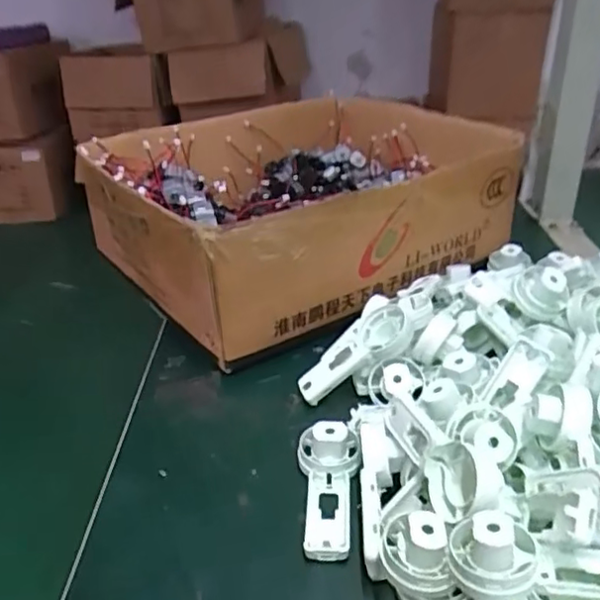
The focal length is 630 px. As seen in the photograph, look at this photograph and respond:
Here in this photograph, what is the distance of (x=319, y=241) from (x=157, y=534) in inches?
9.50

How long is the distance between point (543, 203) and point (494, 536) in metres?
0.56

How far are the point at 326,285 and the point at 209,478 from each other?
188 millimetres

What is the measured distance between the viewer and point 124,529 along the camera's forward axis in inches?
14.42

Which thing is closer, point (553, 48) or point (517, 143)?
point (517, 143)

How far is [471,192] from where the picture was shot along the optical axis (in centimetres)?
57.5

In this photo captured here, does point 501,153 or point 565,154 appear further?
point 565,154

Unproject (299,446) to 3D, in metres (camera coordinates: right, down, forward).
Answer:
(0.000, 0.096, 0.412)

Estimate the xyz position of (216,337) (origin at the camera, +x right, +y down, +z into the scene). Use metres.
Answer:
(-0.064, 0.029, 0.482)

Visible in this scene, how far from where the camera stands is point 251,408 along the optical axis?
46.1 cm

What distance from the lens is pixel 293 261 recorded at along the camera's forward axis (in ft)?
1.57

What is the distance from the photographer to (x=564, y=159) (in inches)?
28.22

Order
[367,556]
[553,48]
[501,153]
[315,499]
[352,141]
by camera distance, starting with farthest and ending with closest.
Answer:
[352,141]
[553,48]
[501,153]
[315,499]
[367,556]

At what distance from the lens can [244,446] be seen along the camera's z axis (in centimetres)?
42.1

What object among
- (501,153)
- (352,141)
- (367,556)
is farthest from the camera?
(352,141)

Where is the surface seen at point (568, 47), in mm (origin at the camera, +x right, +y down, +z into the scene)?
(283, -267, 661)

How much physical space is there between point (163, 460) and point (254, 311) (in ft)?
0.42

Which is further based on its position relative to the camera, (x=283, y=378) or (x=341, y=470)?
(x=283, y=378)

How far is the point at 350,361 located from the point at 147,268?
0.21 metres

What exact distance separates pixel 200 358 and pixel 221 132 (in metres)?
0.34

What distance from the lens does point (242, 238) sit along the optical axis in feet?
1.45

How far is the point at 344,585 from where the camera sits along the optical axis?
32.1 centimetres

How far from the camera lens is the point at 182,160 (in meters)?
0.69
